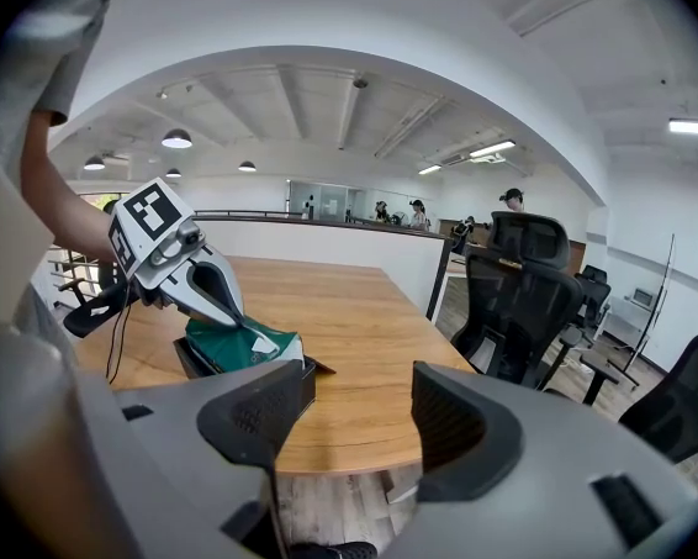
Query: Where in the image do you see the green pack, and how far from the camera (in cm)?
Result: (246, 342), 20cm
Query: Say the depth of the point at (233, 152). (Unit: cm) Roughly is fine. Answer in a sentence.
Result: The distance from the camera to the point at (233, 152) is 478cm.
Query: Can you see the box? (Y/N)
Result: Y
